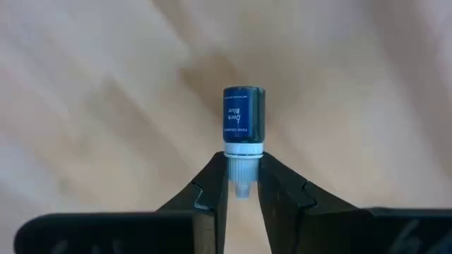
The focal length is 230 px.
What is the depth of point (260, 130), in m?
0.10
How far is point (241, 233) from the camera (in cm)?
16.7
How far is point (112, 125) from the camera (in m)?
0.14
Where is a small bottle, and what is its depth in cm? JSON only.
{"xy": [244, 98], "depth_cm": 9.4}
